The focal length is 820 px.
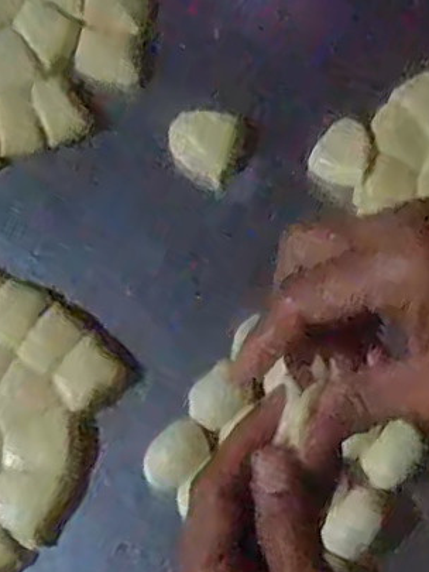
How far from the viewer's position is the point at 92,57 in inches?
23.13

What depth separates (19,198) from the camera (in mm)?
560

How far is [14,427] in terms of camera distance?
0.50 m

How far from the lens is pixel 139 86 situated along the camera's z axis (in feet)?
1.92

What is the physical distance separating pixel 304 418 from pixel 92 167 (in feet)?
1.02

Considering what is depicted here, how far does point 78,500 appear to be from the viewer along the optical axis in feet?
1.62

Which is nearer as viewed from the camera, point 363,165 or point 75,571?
point 75,571

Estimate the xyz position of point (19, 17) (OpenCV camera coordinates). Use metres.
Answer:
(-0.134, -0.182, 0.592)

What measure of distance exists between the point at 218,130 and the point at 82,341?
165mm

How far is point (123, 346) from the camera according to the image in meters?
0.53

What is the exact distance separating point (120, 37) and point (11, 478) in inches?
12.08

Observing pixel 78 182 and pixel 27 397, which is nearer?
pixel 27 397

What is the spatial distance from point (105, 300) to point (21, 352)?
2.47 inches

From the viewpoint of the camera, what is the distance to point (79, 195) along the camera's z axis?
1.844 feet

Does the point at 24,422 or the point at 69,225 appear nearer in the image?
the point at 24,422

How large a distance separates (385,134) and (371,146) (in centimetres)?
1.4

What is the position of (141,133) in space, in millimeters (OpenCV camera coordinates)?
(-49, -103, 578)

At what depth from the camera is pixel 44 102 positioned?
575 millimetres

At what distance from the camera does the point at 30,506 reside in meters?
0.49

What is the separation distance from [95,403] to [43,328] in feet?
0.19

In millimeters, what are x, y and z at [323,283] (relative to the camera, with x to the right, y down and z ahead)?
(39, -1, 290)
